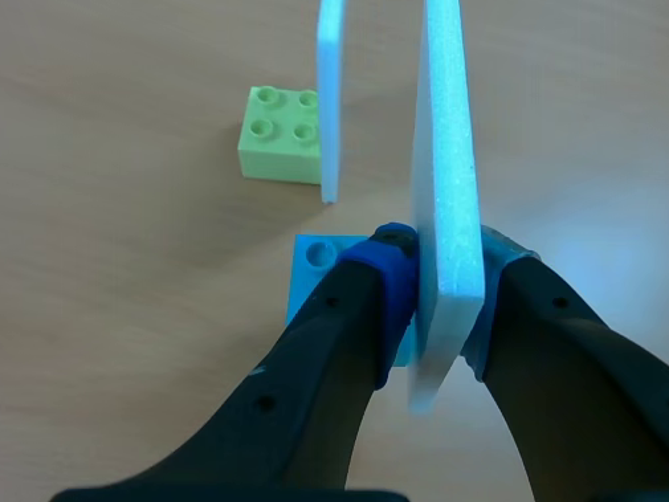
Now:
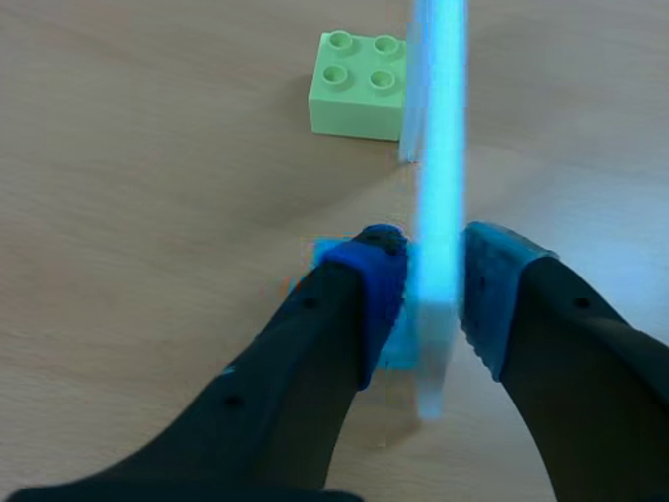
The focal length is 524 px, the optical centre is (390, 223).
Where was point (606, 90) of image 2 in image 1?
[510, 132]
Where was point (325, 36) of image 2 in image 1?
[254, 91]
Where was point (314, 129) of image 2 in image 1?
[245, 173]
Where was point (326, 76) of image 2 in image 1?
[254, 129]
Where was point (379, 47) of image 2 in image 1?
[303, 101]
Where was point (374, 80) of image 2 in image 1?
[297, 132]
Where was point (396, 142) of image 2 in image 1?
[319, 185]
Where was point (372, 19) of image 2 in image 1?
[300, 69]
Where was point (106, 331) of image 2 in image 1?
[49, 372]
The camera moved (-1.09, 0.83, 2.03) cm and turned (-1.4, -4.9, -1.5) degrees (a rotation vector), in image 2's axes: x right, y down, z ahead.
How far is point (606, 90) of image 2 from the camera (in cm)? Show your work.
In image 1: (510, 132)
Lens distortion: small
Without the rotation = (510, 132) rotated by (1.4, 4.9, 1.5) degrees = (562, 120)
Parallax in x = 562 − 606 = -44 px
Pixels from centre = 562 − 390 = 172 px
Depth = (focal length × move right − pixels from centre × move ahead) / parallax = (524 × (-1.09) − 172 × 2.03) / (-44) = (-571.16 − 349.16) / (-44) = -920.32 / (-44) = 20.9 cm
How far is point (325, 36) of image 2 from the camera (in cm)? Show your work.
In image 1: (254, 91)
Lens distortion: small
Without the rotation = (254, 91) rotated by (1.4, 4.9, 1.5) degrees = (304, 77)
Parallax in y = 77 − 36 = 41 px
Pixels from centre = 77 − 223 = -146 px
Depth = (focal length × move down − pixels from centre × move ahead) / parallax = (524 × 0.83 − (-146) × 2.03) / 41 = (434.92 − (-296.38)) / 41 = 731.3 / 41 = 17.8 cm
